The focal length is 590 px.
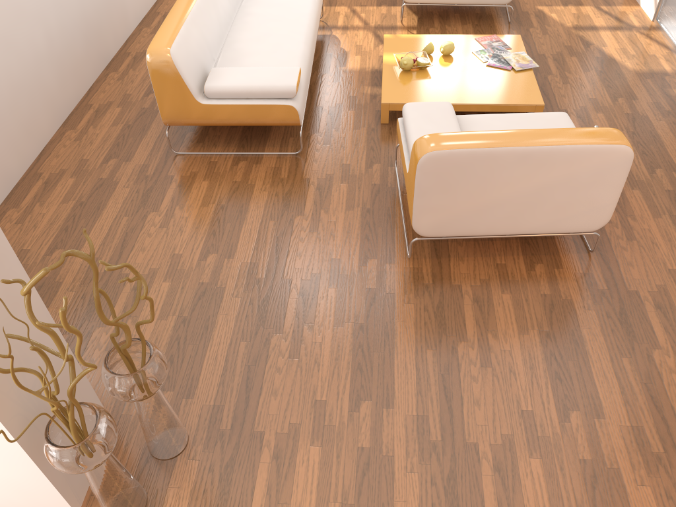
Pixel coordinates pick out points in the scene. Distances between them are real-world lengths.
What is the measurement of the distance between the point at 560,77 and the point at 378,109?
1354 millimetres

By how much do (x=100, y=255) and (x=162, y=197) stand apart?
51cm

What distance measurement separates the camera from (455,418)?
2245 millimetres

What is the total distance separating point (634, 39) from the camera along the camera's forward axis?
453cm

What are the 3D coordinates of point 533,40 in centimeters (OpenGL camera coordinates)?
(153, 166, -457)

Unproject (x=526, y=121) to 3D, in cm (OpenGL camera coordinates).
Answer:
(99, 69, -308)

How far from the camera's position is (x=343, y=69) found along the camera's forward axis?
4.32m

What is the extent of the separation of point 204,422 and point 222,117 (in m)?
1.83

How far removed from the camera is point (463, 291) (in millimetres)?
2708

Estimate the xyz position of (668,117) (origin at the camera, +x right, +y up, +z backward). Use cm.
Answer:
(210, 86, -372)

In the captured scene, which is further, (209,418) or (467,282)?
(467,282)

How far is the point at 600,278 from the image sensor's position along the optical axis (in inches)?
108

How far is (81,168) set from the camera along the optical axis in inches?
138

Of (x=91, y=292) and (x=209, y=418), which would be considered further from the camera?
(x=91, y=292)

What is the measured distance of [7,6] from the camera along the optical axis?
3.29 metres

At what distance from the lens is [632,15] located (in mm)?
4847

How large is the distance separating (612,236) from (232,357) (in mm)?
1961

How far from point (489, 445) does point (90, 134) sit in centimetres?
308

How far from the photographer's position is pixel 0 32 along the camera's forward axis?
3238mm

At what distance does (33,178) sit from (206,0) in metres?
1.55

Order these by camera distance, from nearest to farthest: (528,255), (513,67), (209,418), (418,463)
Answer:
1. (418,463)
2. (209,418)
3. (528,255)
4. (513,67)

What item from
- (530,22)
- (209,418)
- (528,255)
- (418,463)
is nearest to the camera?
(418,463)

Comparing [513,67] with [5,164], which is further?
[513,67]
